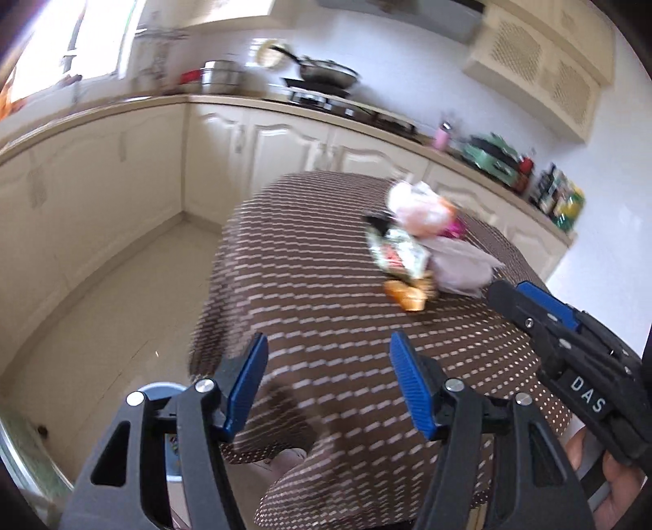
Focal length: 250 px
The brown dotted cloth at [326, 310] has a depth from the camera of 19 cm.
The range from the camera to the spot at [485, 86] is 93 cm.
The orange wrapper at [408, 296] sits 21 cm from the camera.
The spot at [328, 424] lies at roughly 13 cm from the camera.
